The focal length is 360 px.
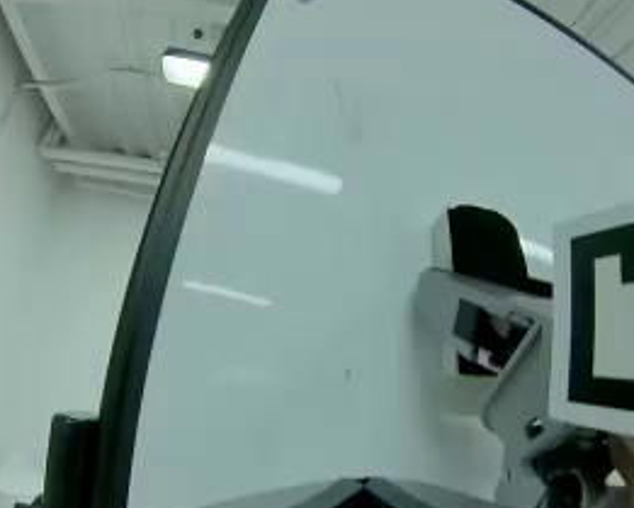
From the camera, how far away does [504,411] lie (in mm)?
126

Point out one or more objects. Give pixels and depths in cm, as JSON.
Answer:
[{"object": "whiteboard", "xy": [312, 222], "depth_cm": 23.9}]

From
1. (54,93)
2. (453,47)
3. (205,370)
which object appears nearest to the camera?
(205,370)

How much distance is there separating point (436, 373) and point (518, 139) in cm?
24.6

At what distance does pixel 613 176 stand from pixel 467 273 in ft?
1.02

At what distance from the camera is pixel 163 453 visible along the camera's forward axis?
0.17 metres

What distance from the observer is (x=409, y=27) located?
0.34 metres

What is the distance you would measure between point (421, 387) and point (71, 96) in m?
2.62

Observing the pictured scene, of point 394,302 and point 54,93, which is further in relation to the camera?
point 54,93

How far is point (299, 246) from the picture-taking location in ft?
0.76

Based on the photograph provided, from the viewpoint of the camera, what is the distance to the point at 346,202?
0.25 meters

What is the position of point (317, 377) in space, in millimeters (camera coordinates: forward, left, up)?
(201, 1, -71)

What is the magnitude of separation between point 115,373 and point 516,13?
0.60m

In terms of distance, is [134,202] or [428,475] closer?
[428,475]

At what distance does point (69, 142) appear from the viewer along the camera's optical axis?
2.42m

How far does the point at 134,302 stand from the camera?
18.5 centimetres

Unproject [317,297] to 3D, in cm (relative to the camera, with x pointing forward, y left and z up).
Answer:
(22.0, 0.0, -2.6)

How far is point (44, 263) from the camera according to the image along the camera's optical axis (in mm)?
2436
